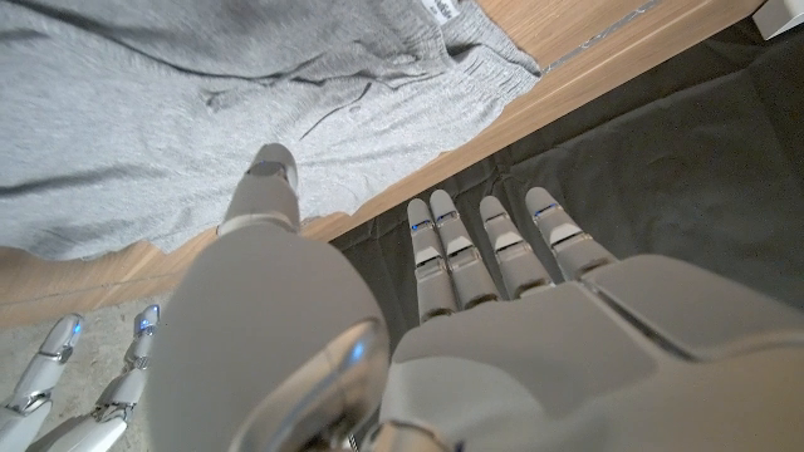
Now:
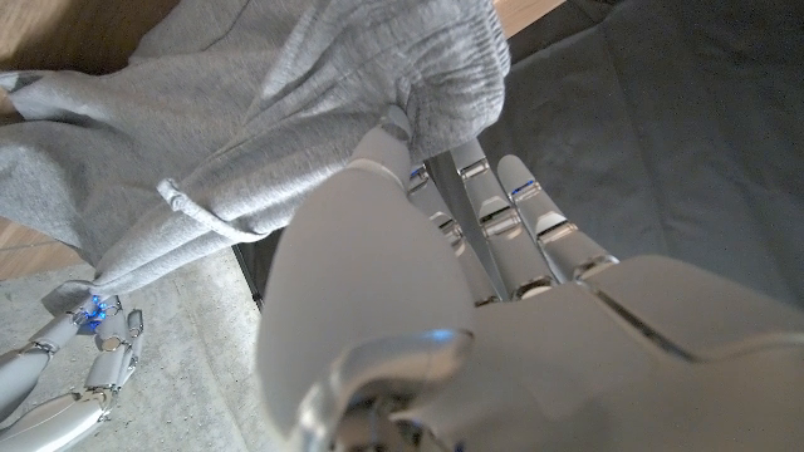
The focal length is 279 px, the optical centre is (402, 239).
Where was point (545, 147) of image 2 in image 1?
[667, 207]
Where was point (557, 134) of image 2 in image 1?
[683, 194]
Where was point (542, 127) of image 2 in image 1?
[661, 184]
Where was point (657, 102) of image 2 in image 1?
out of view
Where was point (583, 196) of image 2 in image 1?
[723, 269]
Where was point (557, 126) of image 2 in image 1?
[683, 184]
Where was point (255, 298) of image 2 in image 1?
hidden
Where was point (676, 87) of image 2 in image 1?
out of view
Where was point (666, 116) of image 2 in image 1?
out of view
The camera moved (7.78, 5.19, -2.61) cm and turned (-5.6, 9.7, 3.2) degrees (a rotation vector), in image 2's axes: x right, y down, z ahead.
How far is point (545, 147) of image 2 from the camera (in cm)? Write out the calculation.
Match in image 1: (667, 207)
Lens distortion: small
Without the rotation = (667, 207) rotated by (5.6, -9.7, -3.2) degrees = (590, 173)
Parallax in x = 590 - 545 = 45 px
Pixels from centre = 590 - 402 = 188 px
Depth = (focal length * move right - pixels from centre * move ahead) / parallax = (279 * 7.78 - 188 * (-2.61)) / 45 = (2170.62 - (-490.68)) / 45 = 2661.3 / 45 = 59.1 cm
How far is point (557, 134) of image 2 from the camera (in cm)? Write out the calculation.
Match in image 1: (683, 194)
Lens distortion: small, but non-square pixels can throw off triangulation
Depth ≈ 58.7 cm
